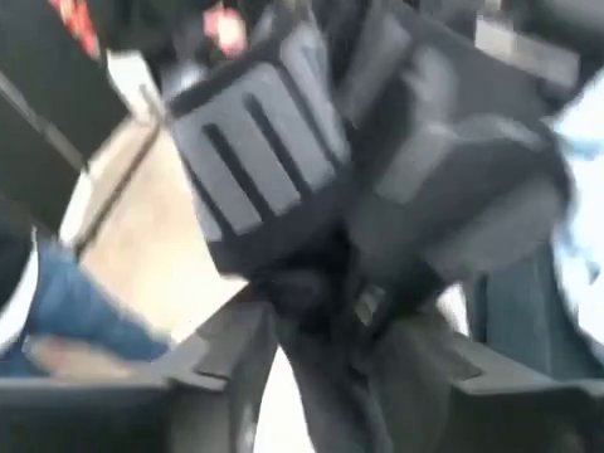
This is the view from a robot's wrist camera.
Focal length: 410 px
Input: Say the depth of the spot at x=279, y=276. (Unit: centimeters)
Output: 9.6 centimeters.
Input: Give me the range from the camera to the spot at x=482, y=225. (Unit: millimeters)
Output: 82 millimeters.
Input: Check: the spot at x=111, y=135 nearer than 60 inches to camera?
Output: No.
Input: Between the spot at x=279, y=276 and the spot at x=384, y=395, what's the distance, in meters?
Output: 0.035 meters.
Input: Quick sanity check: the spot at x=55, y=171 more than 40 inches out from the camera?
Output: Yes.
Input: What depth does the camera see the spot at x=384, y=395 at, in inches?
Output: 3.5 inches.
